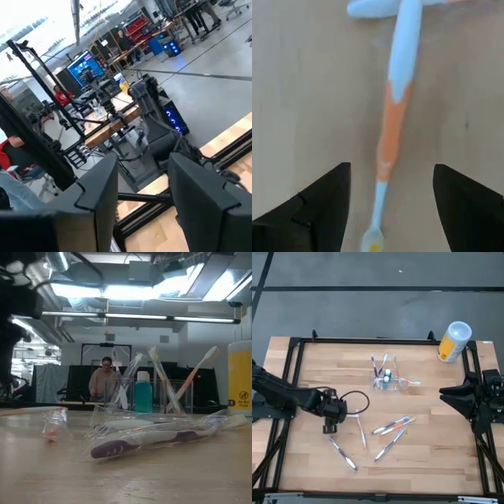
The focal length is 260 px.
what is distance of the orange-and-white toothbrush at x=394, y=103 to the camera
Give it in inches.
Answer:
around 6.1 inches
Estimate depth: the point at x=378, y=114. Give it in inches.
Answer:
around 6.4 inches
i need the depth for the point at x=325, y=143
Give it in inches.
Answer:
around 6.6 inches
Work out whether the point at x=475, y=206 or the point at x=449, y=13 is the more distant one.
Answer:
the point at x=449, y=13
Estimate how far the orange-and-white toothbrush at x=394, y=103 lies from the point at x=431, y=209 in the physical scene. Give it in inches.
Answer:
around 2.8 inches
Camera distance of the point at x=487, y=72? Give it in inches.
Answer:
around 6.1 inches
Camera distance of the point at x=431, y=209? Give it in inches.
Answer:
around 6.5 inches
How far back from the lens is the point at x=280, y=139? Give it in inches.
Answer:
around 6.7 inches
